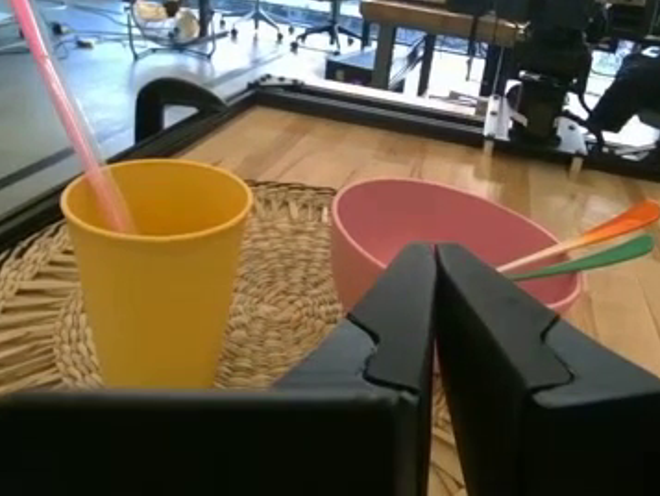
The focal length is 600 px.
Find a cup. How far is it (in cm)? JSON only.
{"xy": [158, 272], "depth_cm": 25.6}
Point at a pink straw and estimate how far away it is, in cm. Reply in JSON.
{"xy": [78, 132], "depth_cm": 24.7}
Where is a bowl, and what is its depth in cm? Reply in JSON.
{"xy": [391, 211], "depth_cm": 40.3}
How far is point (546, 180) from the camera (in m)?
0.687
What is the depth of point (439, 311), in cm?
8.7
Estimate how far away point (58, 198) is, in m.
0.460
